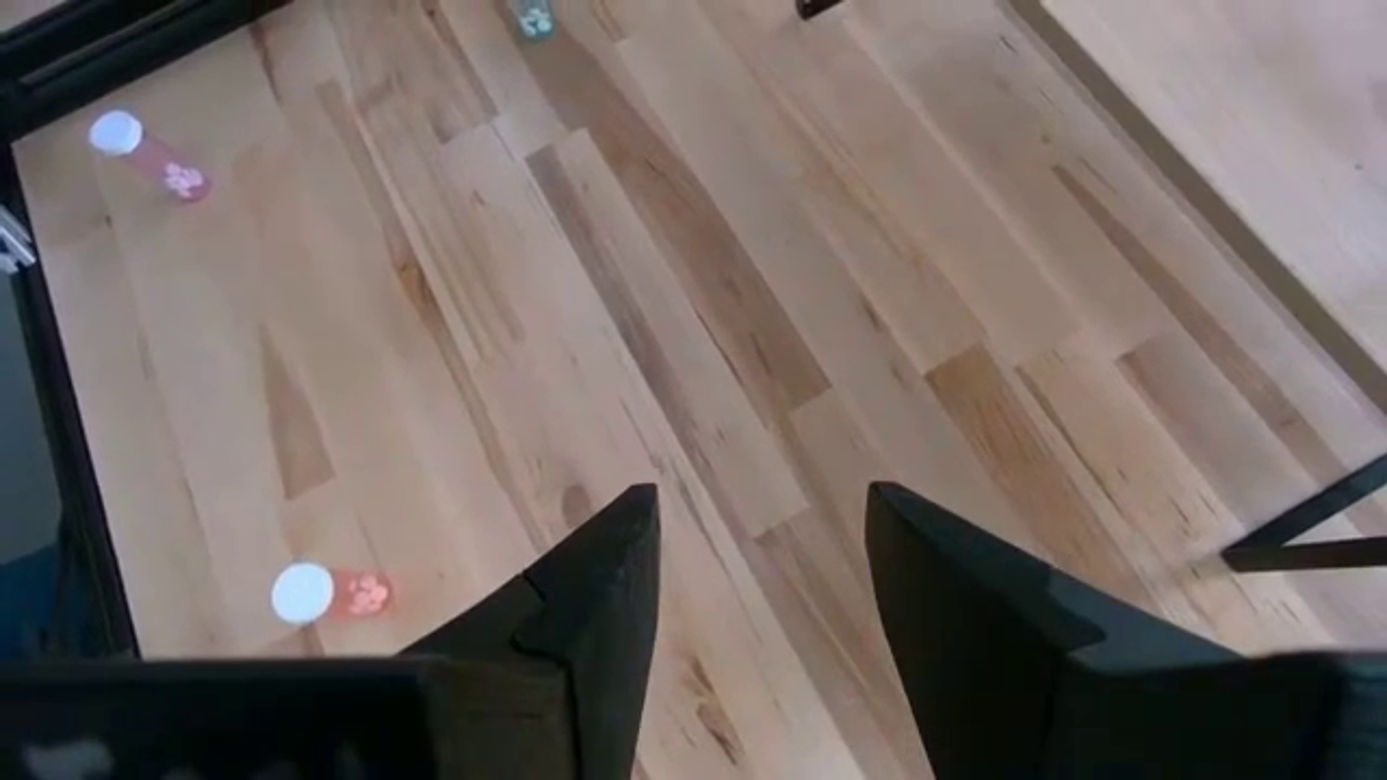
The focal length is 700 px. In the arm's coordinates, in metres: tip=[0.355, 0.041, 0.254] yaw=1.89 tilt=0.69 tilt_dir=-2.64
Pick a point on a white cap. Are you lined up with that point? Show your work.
White cap: pixel (300, 596)
Spot straight below the gripper: (804, 591)
Offset right in the picture ≈ -0.225 m
Offset up in the picture ≈ -0.006 m
Picture right, in the arm's axes = (cos(yaw), sin(yaw)) = (cos(1.89), sin(1.89)) = (-0.314, 0.949)
Picture up, in the arm's axes = (-sin(yaw), cos(yaw)) = (-0.949, -0.314)
Move = offset right × picture right + offset up × picture up = -0.225 × (-0.314, 0.949) + (-0.006) × (-0.949, -0.314) = (0.076, -0.212) m
New position = tip + move = (0.355, 0.041) + (0.076, -0.212) = (0.431, -0.171) m
Distance to move = √(0.076² + (-0.212)²) = 0.225 m
Lined up (within 0.02 m)? 0.225 ≥ 0.02, so no
